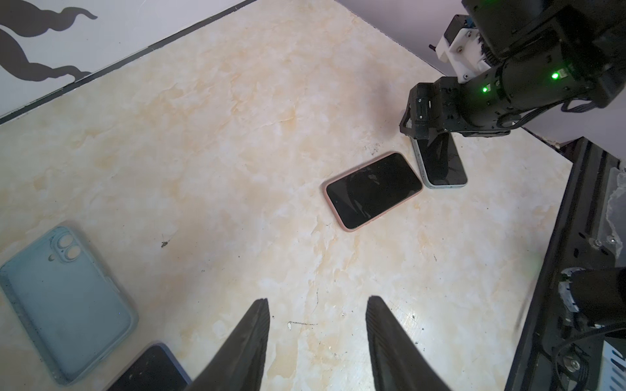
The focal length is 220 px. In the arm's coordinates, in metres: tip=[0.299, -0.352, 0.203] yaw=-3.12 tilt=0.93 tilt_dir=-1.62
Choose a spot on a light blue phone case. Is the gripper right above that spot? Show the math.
Light blue phone case: at (75, 312)
Spot straight below the gripper: (299, 307)
Gap right in the image: about -0.239 m
Gap up in the image: about -0.002 m
Image right, in the arm's axes = (cos(yaw), sin(yaw)) = (cos(-3.12), sin(-3.12)) = (-1.000, -0.022)
Image up, in the arm's axes = (-sin(yaw), cos(yaw)) = (0.022, -1.000)
Move = gap right * image right + gap up * image up = -0.239 * (-1.000, -0.022) + (-0.002) * (0.022, -1.000) = (0.239, 0.007) m
Target = tip + move = (0.299, -0.352) + (0.239, 0.007) = (0.538, -0.345) m
Length of the move = sqrt(0.239^2 + 0.007^2) = 0.239 m
Lined up (within 0.02 m)? 0.239 >= 0.02, so no
